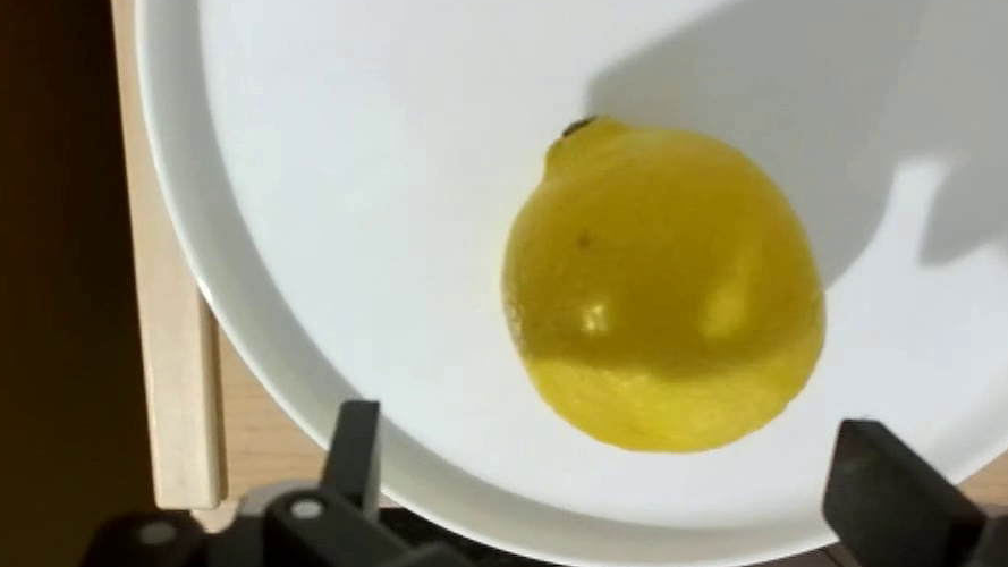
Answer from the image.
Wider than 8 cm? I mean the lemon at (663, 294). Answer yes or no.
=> no
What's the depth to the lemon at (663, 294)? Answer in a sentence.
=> The estimated depth of the lemon at (663, 294) from the camera is 15.4 cm.
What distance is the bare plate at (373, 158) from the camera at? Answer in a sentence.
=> From the viewpoint of this photo, the bare plate at (373, 158) is 20.0 cm away.
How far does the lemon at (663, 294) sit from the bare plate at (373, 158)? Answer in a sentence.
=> Between the bare plate at (373, 158) and the lemon at (663, 294), the distance is 8.3 cm.
